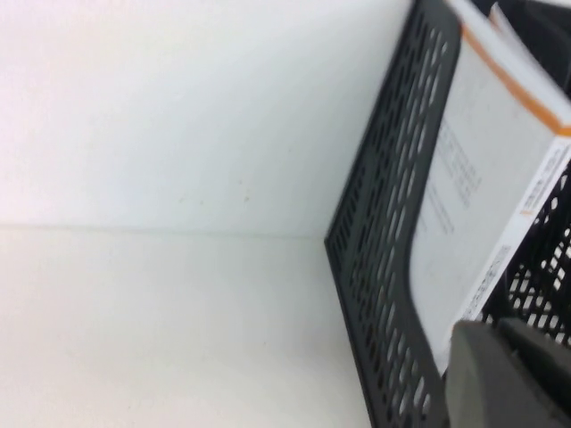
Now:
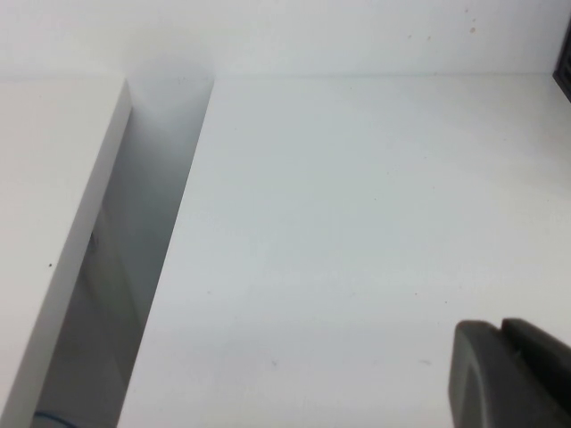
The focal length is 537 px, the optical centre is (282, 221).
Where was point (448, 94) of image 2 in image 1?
[219, 264]
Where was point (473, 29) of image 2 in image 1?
[248, 198]
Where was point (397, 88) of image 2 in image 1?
[167, 253]
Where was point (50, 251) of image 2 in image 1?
out of view
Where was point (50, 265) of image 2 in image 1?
out of view
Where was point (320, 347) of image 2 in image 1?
out of view
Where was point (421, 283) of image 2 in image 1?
out of view
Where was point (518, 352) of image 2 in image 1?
on the gripper
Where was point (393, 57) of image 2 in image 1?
[165, 216]
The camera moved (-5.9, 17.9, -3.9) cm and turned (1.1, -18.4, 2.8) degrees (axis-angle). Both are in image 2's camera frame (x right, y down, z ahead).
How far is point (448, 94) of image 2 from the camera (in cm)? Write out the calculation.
Same point in image 1: (219, 264)
Lens distortion: small
Without the rotation = (219, 264) rotated by (-1.1, 18.4, -2.8) degrees = (396, 274)
Disparity in y = 274 − 94 = 180 px
Pixels from centre = 274 − 221 = 53 px
Depth = (focal length × move down − pixels from centre × move ahead) ÷ disparity = (537 × 17.9 − 53 × (-3.9)) ÷ 180 = (9612.3 − (-206.7)) ÷ 180 = 9819 ÷ 180 = 54.5 cm
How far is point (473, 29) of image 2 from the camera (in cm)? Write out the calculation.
Same point in image 1: (248, 198)
Lens distortion: small
Without the rotation = (248, 198) rotated by (-1.1, 18.4, -2.8) degrees = (423, 205)
Disparity in y = 205 − 29 = 176 px
Pixels from centre = 205 − 221 = -16 px
Depth = (focal length × move down − pixels from centre × move ahead) ÷ disparity = (537 × 17.9 − (-16) × (-3.9)) ÷ 176 = (9612.3 − 62.4) ÷ 176 = 9549.9 ÷ 176 = 54.3 cm
